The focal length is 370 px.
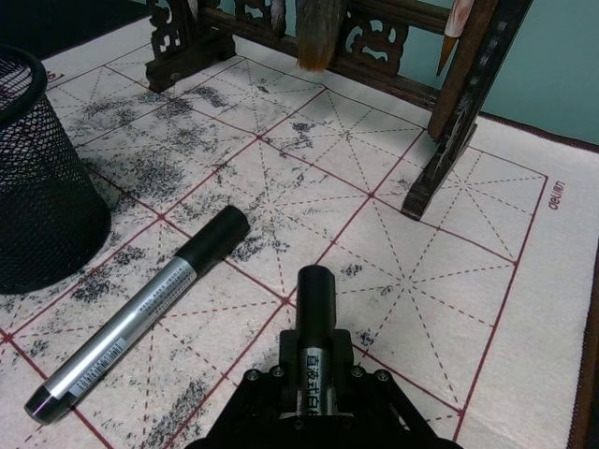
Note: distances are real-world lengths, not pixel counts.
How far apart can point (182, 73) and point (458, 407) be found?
1.100 feet

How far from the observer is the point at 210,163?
10.57 inches

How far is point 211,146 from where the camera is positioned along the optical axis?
0.28 meters

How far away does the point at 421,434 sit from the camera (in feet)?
0.36

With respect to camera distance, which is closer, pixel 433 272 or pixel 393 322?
pixel 393 322

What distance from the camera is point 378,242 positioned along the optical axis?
0.23 meters

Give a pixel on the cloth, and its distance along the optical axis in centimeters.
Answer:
[411, 272], 21.5 centimeters

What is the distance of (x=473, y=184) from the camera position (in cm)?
26.4

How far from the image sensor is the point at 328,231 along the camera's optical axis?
23.3 centimetres

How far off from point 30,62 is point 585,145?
0.38 meters

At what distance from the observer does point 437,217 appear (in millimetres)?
243

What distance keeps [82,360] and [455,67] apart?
0.796 ft

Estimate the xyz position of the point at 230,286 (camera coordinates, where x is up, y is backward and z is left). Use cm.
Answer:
(-3.5, -20.5, 3.7)

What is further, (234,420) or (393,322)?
(393,322)

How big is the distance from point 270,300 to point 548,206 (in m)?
0.20

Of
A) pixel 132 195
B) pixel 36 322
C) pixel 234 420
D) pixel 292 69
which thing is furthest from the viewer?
pixel 292 69

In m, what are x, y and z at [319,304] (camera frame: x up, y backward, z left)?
(-0.036, -0.166, -0.010)

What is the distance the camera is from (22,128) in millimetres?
153
